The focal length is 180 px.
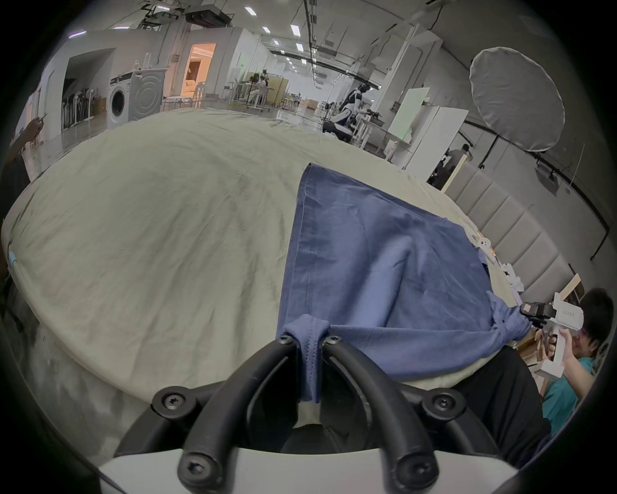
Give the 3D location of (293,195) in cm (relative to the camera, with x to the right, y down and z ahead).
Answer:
(-2.4, -8.3, 27.8)

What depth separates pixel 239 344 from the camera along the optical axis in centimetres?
11.5

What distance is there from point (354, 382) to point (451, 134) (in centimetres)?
339.2

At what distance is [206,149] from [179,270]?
0.31 meters

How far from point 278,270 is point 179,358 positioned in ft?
0.38

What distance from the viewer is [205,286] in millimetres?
135

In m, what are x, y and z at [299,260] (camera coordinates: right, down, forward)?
(-0.009, 0.013, 0.184)

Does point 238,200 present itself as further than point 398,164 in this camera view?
No

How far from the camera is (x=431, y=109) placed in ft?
8.05

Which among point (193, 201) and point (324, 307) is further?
point (193, 201)

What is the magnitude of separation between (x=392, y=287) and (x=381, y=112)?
249.48 inches

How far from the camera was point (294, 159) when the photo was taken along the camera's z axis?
409mm

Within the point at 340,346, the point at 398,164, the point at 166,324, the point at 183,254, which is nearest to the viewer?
the point at 340,346

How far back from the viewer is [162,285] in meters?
0.12

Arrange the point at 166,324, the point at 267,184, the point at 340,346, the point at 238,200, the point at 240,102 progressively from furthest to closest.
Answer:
the point at 240,102, the point at 267,184, the point at 238,200, the point at 166,324, the point at 340,346

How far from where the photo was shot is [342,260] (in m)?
0.19

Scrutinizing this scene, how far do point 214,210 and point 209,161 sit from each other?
0.15 metres

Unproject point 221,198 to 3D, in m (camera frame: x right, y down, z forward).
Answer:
(-0.115, -0.065, 0.219)

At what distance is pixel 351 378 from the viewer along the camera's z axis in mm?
64

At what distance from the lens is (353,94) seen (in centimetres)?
294.3

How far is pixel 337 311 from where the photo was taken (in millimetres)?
147

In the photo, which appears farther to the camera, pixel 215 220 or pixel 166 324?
pixel 215 220

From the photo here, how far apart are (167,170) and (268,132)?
430 mm
